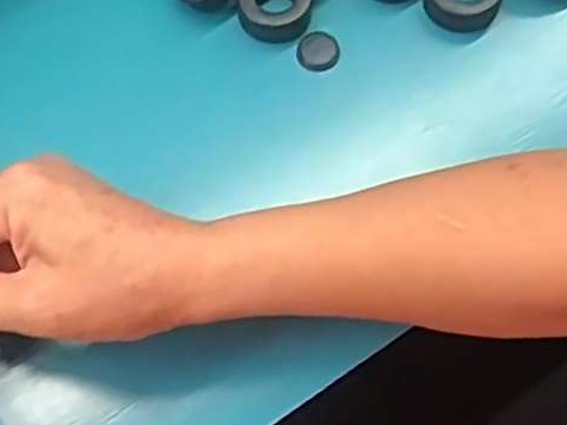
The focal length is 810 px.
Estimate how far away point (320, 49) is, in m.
0.404
